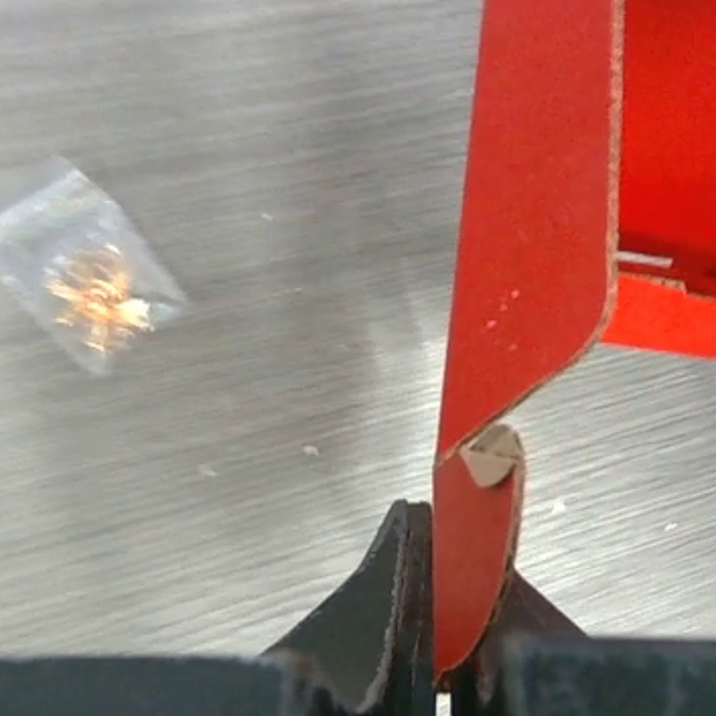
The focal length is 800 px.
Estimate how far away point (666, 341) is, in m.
0.220
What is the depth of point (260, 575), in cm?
26.7
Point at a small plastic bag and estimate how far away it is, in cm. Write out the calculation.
Position in the image: (61, 246)
Edge pixels: (4, 186), (143, 333)
Apparent span = sqrt((143 - 4)^2 + (333 - 186)^2) = 202 px
True span ≈ 5.8 cm
Distance = focal length * true span / apparent span = 800 * 5.8 / 202 = 23.0 cm
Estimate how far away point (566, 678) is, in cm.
3.4
